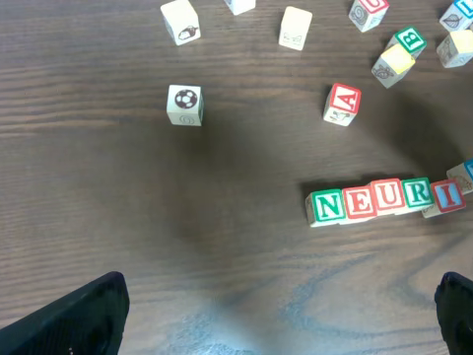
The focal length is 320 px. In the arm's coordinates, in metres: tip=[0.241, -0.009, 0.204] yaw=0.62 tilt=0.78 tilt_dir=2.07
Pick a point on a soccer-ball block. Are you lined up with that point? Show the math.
Soccer-ball block: pixel (183, 105)
Where the gripper would land if lowered straight down: (250, 286)
Error right in the image ≈ -0.071 m
Error up in the image ≈ 0.165 m
Image right, in the arm's axes = (cos(yaw), sin(yaw)) = (cos(0.62), sin(0.62)) = (0.814, 0.581)
Image up, in the arm's axes = (-sin(yaw), cos(yaw)) = (-0.581, 0.814)
Move = error right × image right + error up × image up = -0.071 × (0.814, 0.581) + 0.165 × (-0.581, 0.814) = (-0.154, 0.093) m
Goal = tip + move = (0.241, -0.009) + (-0.154, 0.093) = (0.087, 0.084) m
Distance to move = √((-0.154)² + 0.093²) = 0.180 m
Lined up (within 0.02 m)? 0.180 ≥ 0.02, so no
